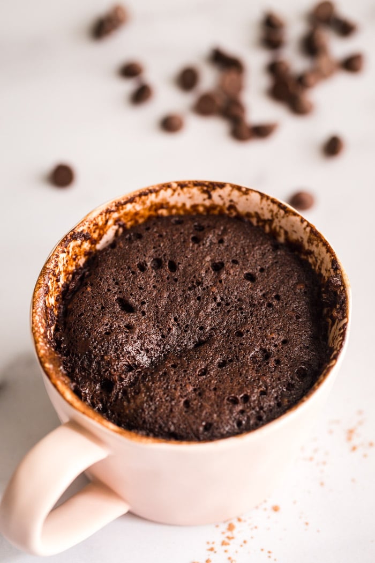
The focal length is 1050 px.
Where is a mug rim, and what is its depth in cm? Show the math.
Location: (155, 439)
Edges: (33, 340), (350, 297)
Span in pixels = sqrt((350 - 33)^2 + (340 - 297)^2) = 320 px
True span ≈ 8.8 cm
Distance from the camera = focal length * true span / span in pixels = 1050 * 8.8 / 320 = 28.9 cm
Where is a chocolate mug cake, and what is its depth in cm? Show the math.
Location: (193, 328)
Edges: (53, 338), (325, 319)
Span in pixels = sqrt((325 - 53)^2 + (338 - 319)^2) = 273 px
True span ≈ 7.9 cm
Distance from the camera = focal length * true span / span in pixels = 1050 * 7.9 / 273 = 30.4 cm
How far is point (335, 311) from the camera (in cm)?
30.4
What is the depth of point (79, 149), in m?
0.437
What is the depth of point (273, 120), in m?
0.450
